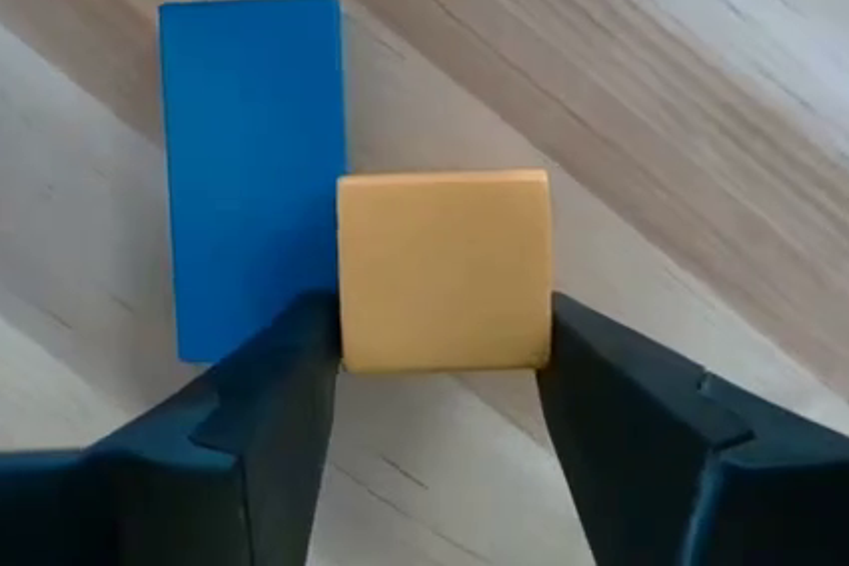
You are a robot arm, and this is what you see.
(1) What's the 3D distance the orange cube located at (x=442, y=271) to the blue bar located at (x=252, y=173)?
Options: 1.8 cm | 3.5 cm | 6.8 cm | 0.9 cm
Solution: 3.5 cm
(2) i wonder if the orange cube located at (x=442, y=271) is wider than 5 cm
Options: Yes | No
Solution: No
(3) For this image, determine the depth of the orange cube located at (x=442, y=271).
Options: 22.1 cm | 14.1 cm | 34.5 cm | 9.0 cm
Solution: 9.0 cm
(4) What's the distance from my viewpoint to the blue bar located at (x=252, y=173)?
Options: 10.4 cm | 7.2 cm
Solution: 10.4 cm
